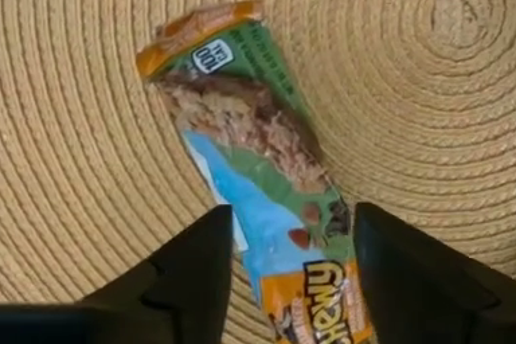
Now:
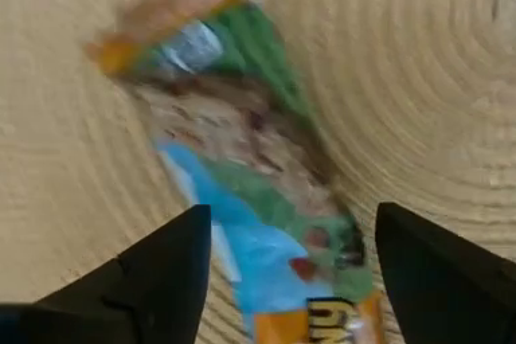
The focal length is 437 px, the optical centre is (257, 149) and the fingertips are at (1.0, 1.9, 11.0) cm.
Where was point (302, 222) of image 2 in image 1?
[299, 198]
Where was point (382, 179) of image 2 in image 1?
[353, 160]
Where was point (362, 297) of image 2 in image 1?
[347, 259]
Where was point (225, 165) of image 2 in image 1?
[236, 151]
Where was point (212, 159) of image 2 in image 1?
[227, 145]
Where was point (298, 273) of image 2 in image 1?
[296, 241]
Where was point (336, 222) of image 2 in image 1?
[326, 198]
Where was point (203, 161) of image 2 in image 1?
[219, 147]
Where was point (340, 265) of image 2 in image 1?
[330, 233]
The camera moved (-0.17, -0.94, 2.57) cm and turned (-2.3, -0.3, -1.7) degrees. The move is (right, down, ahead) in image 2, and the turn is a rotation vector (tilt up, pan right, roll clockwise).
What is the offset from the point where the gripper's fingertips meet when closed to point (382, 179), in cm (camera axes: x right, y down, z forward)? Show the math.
In image 1: (353, 160)
Lens distortion: small
With the camera's turn undone = (353, 160) rotated by (2.3, 0.3, 1.7) degrees = (355, 145)
Shift in y = 145 - 179 = -34 px
Pixels from centre = 145 - 149 = -4 px
Depth = (focal length · move down - pixels from centre · move ahead) / shift = (437 · (-0.94) - (-4) · 2.57) / (-34) = (-410.78 - (-10.28)) / (-34) = -400.5 / (-34) = 11.8 cm
Right of the camera = (x - centre x) · depth / focal length = (382 - 257) · 11.8 / 437 = 3.4 cm
Down from the camera = (y - centre y) · depth / focal length = (179 - 149) · 11.8 / 437 = 0.8 cm
Offset = (right, down, depth) - fingertips = (3.4, 0.8, 11.8) - (1.0, 1.9, 11.0) = (2.4, -1.1, 0.8) cm
Between the fingers? maybe
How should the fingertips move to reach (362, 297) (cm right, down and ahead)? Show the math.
In image 1: (347, 259)
Lens distortion: small
With the camera's turn undone = (347, 259) rotated by (2.3, 0.3, 1.7) degrees = (346, 243)
Shift in y = 243 - 297 = -54 px
Pixels from centre = 243 - 149 = 94 px
Depth = (focal length · move down - pixels from centre · move ahead) / shift = (437 · (-0.94) - 94 · 2.57) / (-54) = (-410.78 - 241.58) / (-54) = -652.36 / (-54) = 12.1 cm
Right of the camera = (x - centre x) · depth / focal length = (362 - 257) · 12.1 / 437 = 2.9 cm
Down from the camera = (y - centre y) · depth / focal length = (297 - 149) · 12.1 / 437 = 4.1 cm
Offset = (right, down, depth) - fingertips = (2.9, 4.1, 12.1) - (1.0, 1.9, 11.0) = (1.9, 2.2, 1.1) cm
Between the fingers? no
